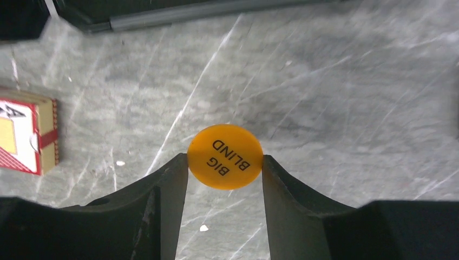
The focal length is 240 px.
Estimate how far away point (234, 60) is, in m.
0.179
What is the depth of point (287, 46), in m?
0.174
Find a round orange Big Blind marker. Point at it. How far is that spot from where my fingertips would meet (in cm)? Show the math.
Where the fingertips would meet: at (224, 158), depth: about 14.9 cm
Round orange Big Blind marker: at (225, 151), depth: about 14.2 cm
Forward = object depth - fingertip depth = 14.2 - 14.9 = -0.7 cm
Right of the fingertips: about 0.1 cm
Down from the fingertips: about -0.5 cm
Total distance = sqrt(forward^2 + right^2 + down^2) = sqrt((-0.7)^2 + 0.1^2 + (-0.5)^2) = 0.9 cm
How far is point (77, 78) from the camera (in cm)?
18.8
